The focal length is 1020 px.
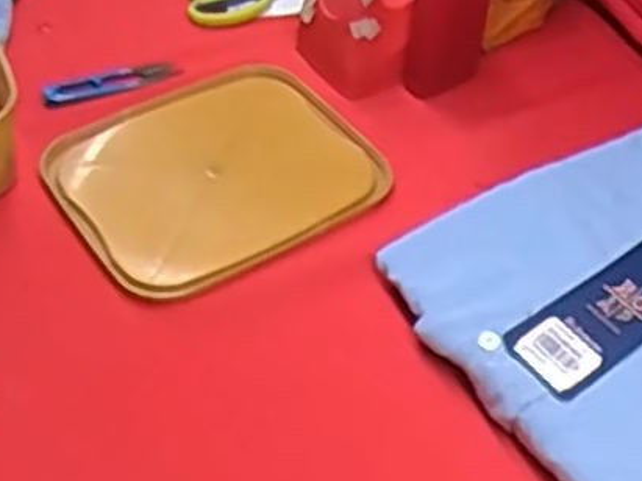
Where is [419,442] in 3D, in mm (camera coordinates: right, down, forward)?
(50, 104, 542)

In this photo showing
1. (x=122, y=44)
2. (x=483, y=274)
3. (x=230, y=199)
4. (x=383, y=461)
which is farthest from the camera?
(x=122, y=44)

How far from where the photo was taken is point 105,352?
56.6 centimetres

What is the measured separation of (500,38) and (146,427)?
415 mm

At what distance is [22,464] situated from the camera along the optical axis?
0.53m

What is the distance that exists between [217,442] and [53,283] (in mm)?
136

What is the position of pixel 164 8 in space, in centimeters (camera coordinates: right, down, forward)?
(-12.6, -18.6, 80.4)

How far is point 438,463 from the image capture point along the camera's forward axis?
535mm

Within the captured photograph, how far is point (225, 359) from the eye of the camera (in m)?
0.57

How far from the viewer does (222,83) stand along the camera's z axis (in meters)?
0.73

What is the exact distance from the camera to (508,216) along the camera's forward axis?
61.6cm

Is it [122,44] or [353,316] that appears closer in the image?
[353,316]

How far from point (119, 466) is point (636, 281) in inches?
11.61

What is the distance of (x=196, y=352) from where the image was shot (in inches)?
22.64

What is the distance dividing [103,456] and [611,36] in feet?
1.66

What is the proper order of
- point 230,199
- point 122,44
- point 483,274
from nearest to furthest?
point 483,274, point 230,199, point 122,44

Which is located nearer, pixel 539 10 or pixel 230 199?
pixel 230 199

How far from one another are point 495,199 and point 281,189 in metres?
0.14

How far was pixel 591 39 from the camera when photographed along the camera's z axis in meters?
0.80

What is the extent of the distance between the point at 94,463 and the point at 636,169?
37.5 cm

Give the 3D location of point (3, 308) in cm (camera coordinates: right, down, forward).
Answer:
(-18.0, 3.9, 57.6)

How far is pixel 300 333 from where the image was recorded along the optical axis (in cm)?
59.0
